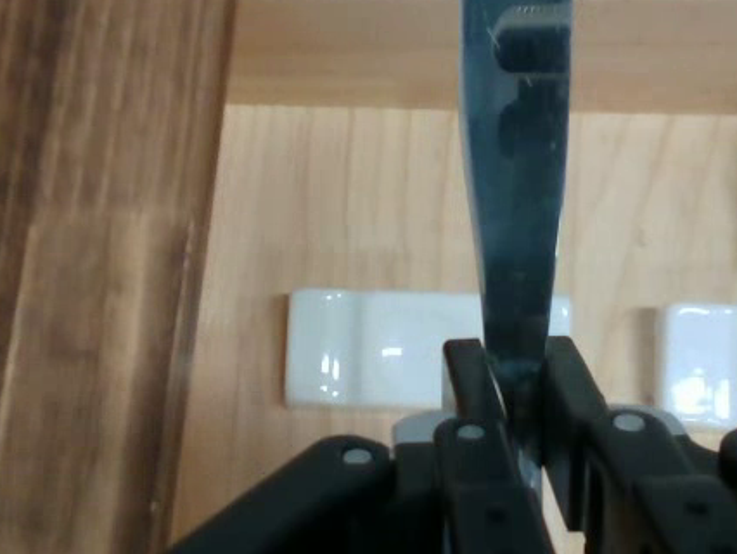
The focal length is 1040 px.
I want to know how far the knife blade at (518, 125) is from the spot at (391, 305). Measure in inches. Round it.
Answer:
8
Find the depth of the knife blade at (518, 125). Measure in inches. Round it.
Answer:
7
For this photo, is the spot at (518, 97) or the spot at (201, 331) closer to the camera?
Answer:
spot at (518, 97)
Of the two, the spot at (205, 360) and the spot at (146, 269), which one is farther back?
Answer:
spot at (205, 360)
Estimate the camera's range to the spot at (504, 194). Measure in inches. Round it.
Answer:
7
Based on this photo, what's the distance between the spot at (146, 269) and the spot at (279, 32)? Measure in inches. Round it.
Answer:
4
distance camera the spot at (391, 305)
Measure in inches. Round it.
Answer:
15
